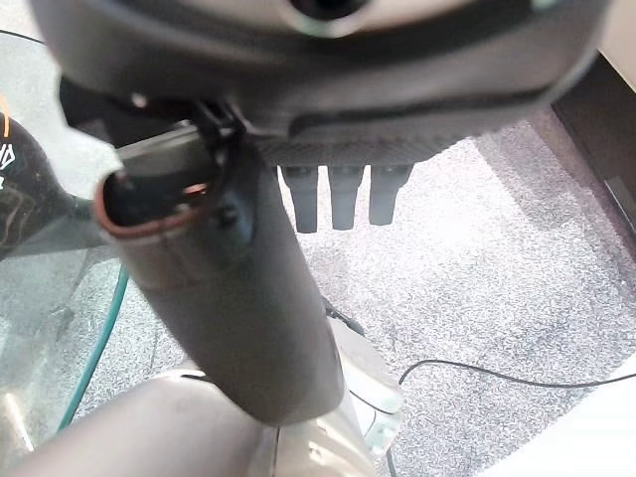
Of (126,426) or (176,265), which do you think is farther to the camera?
(126,426)

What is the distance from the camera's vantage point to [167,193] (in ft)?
0.208

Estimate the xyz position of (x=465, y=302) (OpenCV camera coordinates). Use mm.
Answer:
(278, 103, 567)

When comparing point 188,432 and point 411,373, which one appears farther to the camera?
point 411,373

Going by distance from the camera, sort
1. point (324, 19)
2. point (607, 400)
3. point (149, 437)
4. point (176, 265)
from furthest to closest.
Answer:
point (607, 400) > point (149, 437) > point (176, 265) > point (324, 19)

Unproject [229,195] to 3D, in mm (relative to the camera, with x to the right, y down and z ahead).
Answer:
(-19, -11, 63)

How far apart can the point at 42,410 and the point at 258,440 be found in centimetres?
73.6

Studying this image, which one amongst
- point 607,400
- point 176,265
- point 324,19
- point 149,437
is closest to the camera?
point 324,19

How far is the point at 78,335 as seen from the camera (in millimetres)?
593

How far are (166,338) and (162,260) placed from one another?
62.5cm

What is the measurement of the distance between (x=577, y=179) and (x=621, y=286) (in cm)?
22.0

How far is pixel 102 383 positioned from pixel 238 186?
71.3 cm

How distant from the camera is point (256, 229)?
2.77 inches

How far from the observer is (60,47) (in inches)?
1.83

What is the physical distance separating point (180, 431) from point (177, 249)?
0.242 feet

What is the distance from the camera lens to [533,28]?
4.1 centimetres

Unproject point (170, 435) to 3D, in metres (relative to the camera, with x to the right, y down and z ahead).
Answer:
(-0.049, 0.062, 0.099)

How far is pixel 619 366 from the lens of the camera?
0.539 metres

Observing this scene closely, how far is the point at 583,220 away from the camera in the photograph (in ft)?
1.921

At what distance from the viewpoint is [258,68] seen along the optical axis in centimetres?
4.8

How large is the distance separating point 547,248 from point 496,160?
0.654ft

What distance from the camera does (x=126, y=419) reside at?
0.325ft

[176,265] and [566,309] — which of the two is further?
[566,309]
